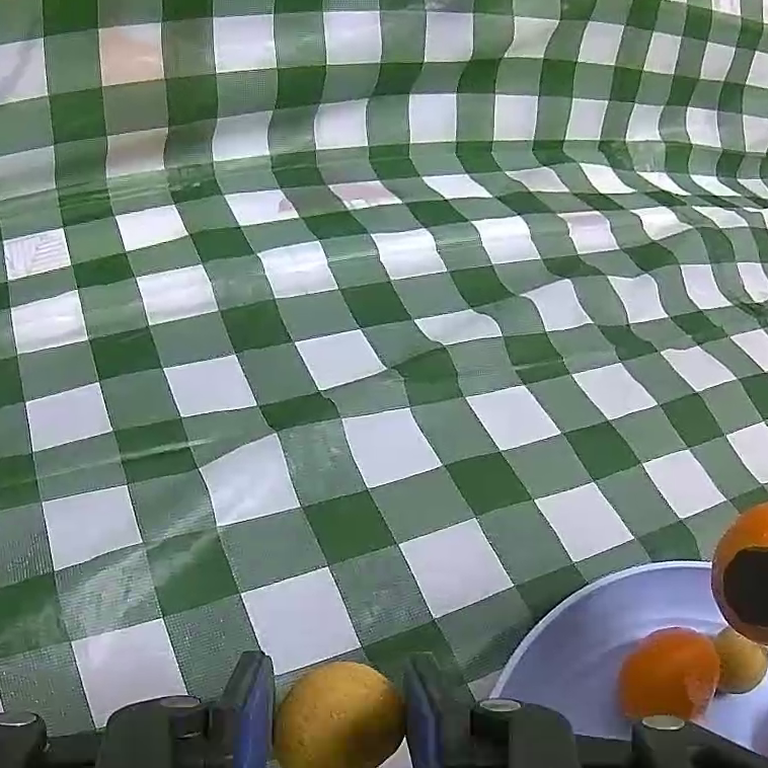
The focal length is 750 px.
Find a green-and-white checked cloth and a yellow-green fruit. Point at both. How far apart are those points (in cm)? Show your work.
Green-and-white checked cloth: at (95, 257), depth ≈ 34.7 cm
Yellow-green fruit: at (342, 719), depth ≈ 13.2 cm
Offset in the image plane ≈ 19.9 cm
Depth offset = 34.7 - 13.2 = 21.5 cm
Distance = √(offset in the image plane² + depth offset²) = √(19.9² + 21.5²) = 29.3 cm
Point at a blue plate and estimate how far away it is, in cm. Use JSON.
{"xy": [567, 664], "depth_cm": 24.3}
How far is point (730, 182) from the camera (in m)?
0.52
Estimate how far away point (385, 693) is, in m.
0.14
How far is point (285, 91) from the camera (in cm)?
37.4
